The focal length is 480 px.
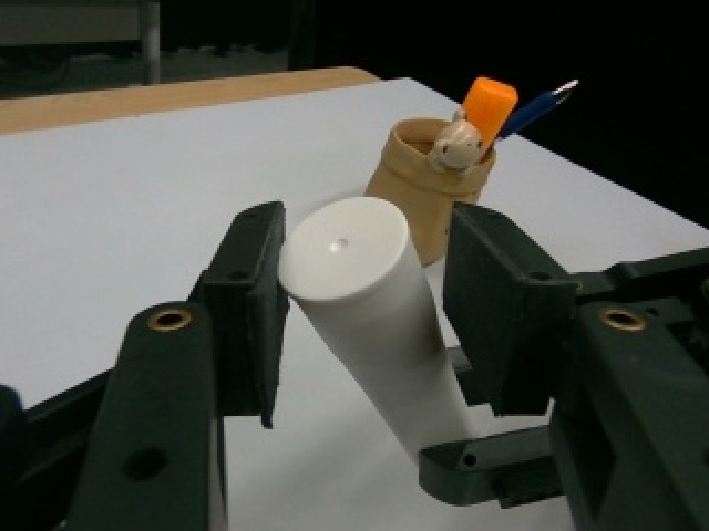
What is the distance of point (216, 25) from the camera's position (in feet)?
7.692

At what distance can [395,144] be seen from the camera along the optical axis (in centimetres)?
30.4

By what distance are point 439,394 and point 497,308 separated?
36 mm

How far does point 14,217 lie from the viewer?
27.6 centimetres

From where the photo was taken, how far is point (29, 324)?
0.225 meters

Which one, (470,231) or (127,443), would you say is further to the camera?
(470,231)

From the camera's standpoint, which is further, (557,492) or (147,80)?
(147,80)

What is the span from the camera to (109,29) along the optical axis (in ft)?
5.268

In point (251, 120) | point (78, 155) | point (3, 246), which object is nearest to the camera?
point (3, 246)

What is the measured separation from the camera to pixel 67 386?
206 mm

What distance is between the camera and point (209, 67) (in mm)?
2274

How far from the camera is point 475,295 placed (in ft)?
0.319

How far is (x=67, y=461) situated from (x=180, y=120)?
40.2 centimetres

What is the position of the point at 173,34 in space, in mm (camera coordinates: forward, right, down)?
(2230, -854, -1095)

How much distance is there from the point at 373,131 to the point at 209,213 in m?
0.233

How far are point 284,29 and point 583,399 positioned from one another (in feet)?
9.538

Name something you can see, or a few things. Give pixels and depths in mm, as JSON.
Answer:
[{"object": "white tube", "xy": [368, 317], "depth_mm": 92}]

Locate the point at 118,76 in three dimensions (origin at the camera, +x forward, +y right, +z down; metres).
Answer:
(1.947, -0.980, -0.787)
